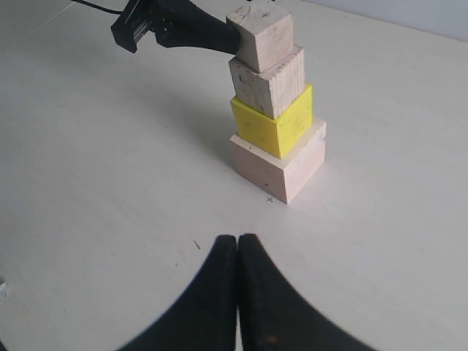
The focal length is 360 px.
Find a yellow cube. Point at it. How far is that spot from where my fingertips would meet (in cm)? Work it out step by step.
Where the fingertips would meet: pixel (237, 261), depth ~ 12.0 cm
Yellow cube: pixel (275, 135), depth ~ 36.5 cm
Ahead = object depth - fingertip depth = 36.5 - 12.0 = 24.5 cm
Right of the fingertips ~ 4.1 cm
Down from the fingertips ~ -5.9 cm
Total distance = sqrt(ahead**2 + right**2 + down**2) = sqrt(24.5**2 + 4.1**2 + (-5.9)**2) = 25.5 cm
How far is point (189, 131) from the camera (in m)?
0.552
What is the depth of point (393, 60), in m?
0.571
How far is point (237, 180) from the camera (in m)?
0.487
